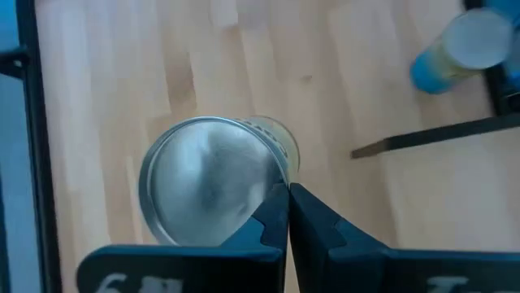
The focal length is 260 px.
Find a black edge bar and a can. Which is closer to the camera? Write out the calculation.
Black edge bar: at (38, 125), depth ≈ 46.5 cm
Can: at (217, 161), depth ≈ 12.2 cm
Depths: 12.2 < 46.5
Closer to the camera: can
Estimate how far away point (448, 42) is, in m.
0.292
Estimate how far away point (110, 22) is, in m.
0.474
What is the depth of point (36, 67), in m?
0.477
